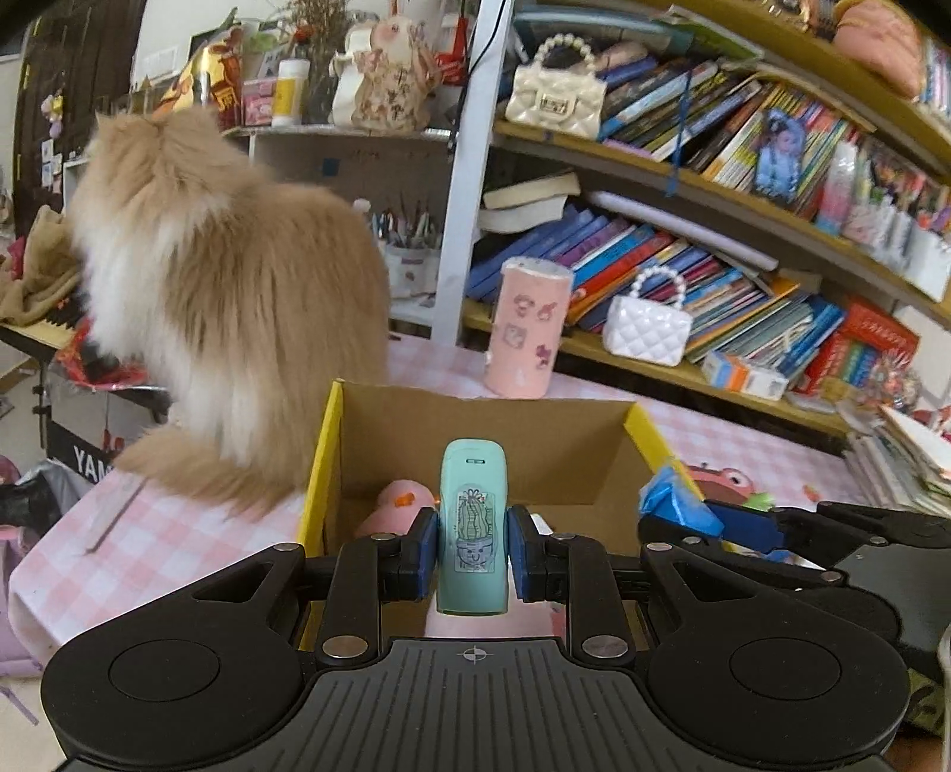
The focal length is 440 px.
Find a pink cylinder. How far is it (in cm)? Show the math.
Position in the image: (526, 330)
Opposite edges: (492, 323), (561, 335)
Size in pixels = √((561 − 492)² + (335 − 323)²) = 70 px
Physical size ≈ 8.5 cm
Depth = focal length × physical size / size in pixels = 440 × 8.5 / 70 = 53.4 cm
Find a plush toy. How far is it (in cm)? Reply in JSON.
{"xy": [396, 502], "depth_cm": 30.8}
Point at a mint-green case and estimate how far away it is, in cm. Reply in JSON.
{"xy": [473, 523], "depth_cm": 14.5}
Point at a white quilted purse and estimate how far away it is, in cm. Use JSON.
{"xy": [648, 327], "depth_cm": 61.2}
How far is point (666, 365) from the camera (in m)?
0.638
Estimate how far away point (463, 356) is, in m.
0.644
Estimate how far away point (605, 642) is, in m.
0.061
